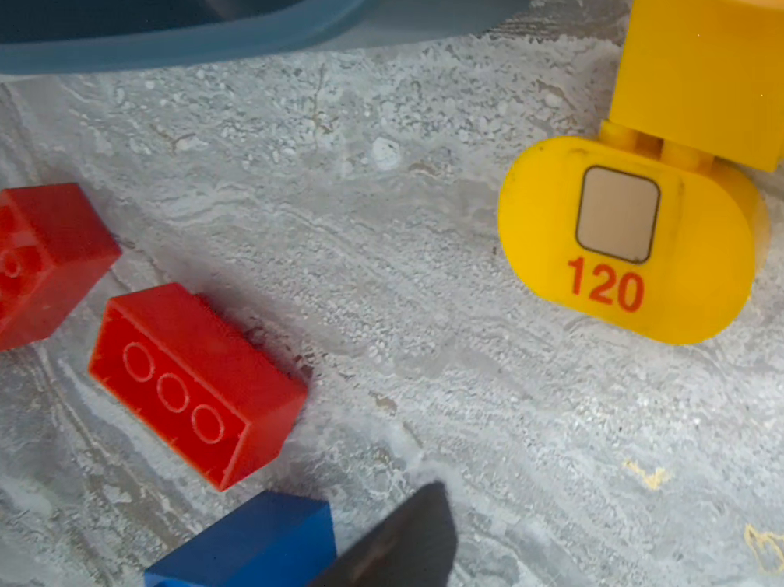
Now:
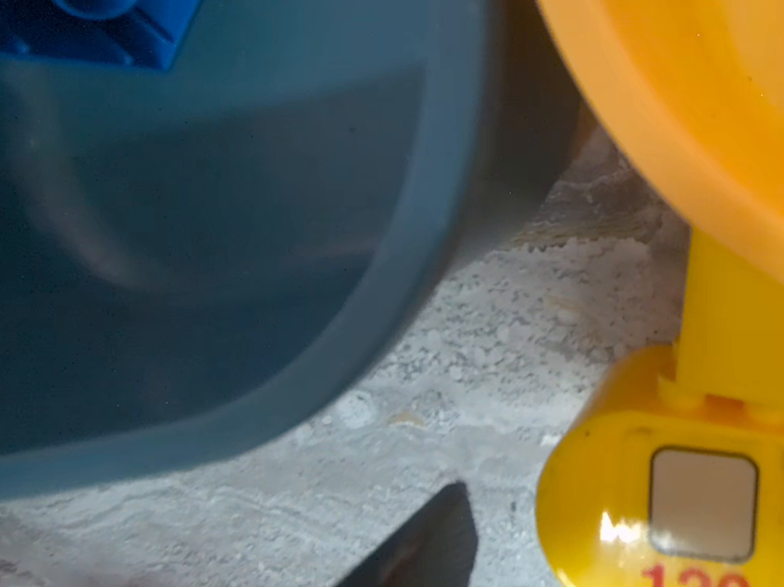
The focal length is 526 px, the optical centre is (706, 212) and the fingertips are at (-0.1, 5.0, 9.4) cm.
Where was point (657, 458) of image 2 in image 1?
[588, 173]
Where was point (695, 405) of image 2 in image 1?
[624, 142]
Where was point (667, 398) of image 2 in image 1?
[604, 135]
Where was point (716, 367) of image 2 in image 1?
[639, 105]
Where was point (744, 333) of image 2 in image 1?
[664, 82]
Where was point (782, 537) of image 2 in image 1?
[671, 249]
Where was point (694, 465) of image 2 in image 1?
[613, 181]
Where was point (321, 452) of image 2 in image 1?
[358, 187]
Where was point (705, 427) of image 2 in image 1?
[626, 155]
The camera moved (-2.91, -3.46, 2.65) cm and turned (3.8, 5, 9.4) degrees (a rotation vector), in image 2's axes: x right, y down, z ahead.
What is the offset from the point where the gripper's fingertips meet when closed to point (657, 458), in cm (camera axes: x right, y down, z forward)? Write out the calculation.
Match in image 1: (588, 173)
Lens distortion: small, but non-square pixels can throw off triangulation
Depth ≈ 9.6 cm
Right of the camera ≈ -0.9 cm
Down from the camera ≈ 4.2 cm
Offset = (right, down, depth) - fingertips = (-0.9, 4.2, 9.6) - (-0.1, 5.0, 9.4) = (-0.8, -0.8, 0.2) cm
If I closed now, would that point be between the fingertips? maybe
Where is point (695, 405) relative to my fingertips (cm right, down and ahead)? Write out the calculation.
Match in image 1: (624, 142)
Lens distortion: small, but non-square pixels can throw off triangulation
Depth ≈ 9.7 cm
Right of the camera ≈ -0.2 cm
Down from the camera ≈ 3.4 cm
Offset = (right, down, depth) - fingertips = (-0.2, 3.4, 9.7) - (-0.1, 5.0, 9.4) = (-0.1, -1.6, 0.3) cm
If I closed now, would that point be between the fingertips? maybe
